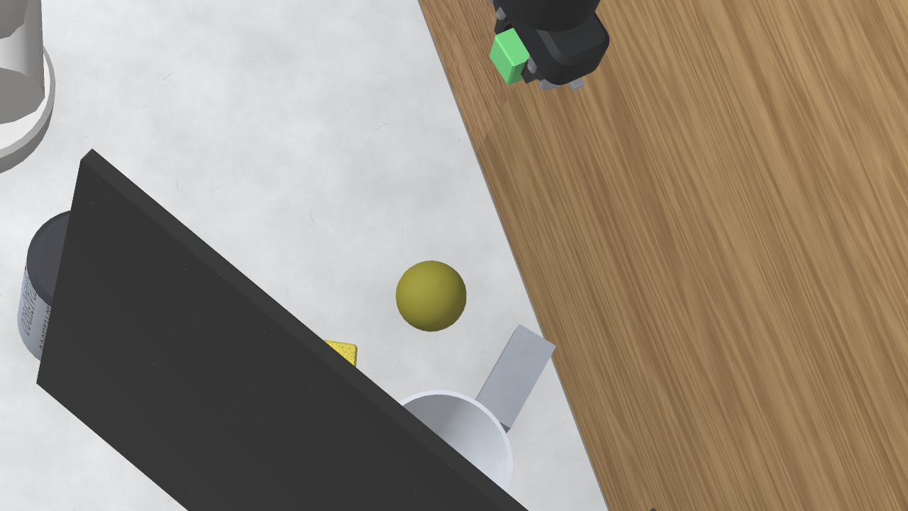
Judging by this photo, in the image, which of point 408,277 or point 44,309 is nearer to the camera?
point 44,309

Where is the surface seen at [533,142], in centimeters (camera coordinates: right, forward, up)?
(8.7, 242.6, 12.4)

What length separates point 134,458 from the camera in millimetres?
1290

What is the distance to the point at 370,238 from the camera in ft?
5.110

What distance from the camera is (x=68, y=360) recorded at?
4.055 ft

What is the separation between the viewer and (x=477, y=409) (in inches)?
55.64

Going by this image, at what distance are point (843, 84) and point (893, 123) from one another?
7.2cm

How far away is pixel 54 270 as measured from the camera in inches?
54.20

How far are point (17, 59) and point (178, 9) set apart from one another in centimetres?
22.6

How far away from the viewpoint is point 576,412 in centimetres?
249.1

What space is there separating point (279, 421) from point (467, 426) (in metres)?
0.352

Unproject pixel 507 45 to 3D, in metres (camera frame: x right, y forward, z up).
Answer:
(0.037, 1.528, 0.145)

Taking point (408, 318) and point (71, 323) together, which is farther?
point (408, 318)

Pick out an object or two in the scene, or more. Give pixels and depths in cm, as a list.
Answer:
- ball (430, 296): 150.0 cm

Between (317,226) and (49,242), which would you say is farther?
(317,226)

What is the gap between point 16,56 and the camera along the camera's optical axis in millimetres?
1384

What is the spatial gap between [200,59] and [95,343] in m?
0.434

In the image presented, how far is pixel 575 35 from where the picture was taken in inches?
56.78
